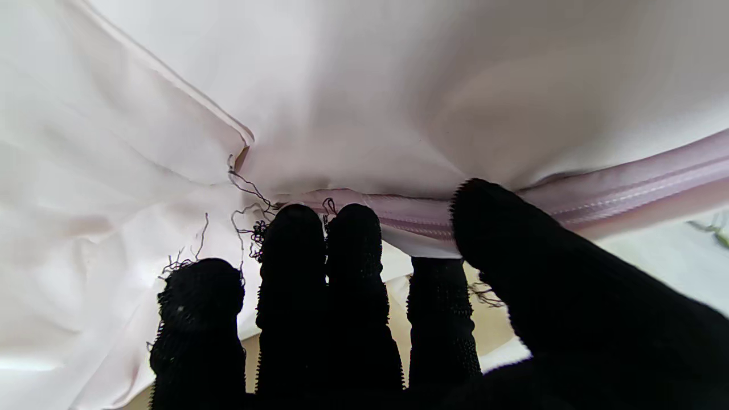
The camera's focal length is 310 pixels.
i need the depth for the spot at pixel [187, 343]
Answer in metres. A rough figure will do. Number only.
0.08
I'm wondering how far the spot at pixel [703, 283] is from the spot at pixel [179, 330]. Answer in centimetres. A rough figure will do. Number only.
74
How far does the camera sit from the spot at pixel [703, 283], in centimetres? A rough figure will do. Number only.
49
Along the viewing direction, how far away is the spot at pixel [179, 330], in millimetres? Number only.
84
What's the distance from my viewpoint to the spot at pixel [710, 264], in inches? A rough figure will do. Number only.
21
